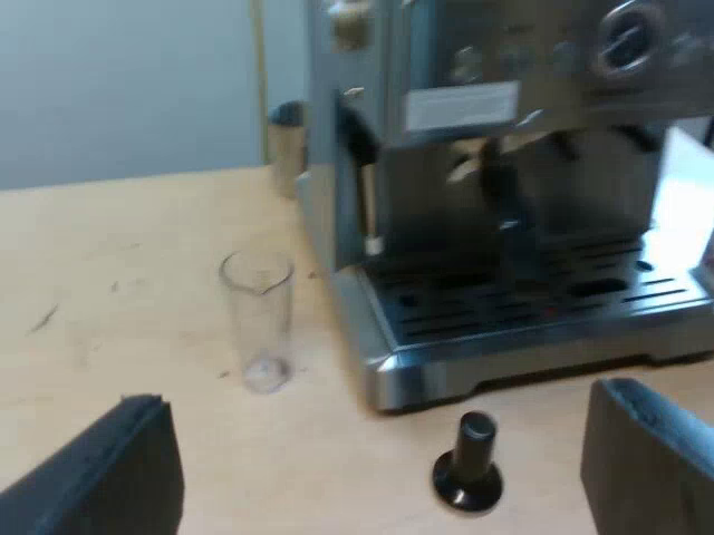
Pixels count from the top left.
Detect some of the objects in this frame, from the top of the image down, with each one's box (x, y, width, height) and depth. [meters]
- silver espresso machine: [298, 0, 416, 411], 0.566 m
- metal cylinder: [269, 101, 38, 97], 0.721 m
- clear glass cup: [220, 252, 73, 141], 0.513 m
- black tamper: [432, 412, 71, 101], 0.460 m

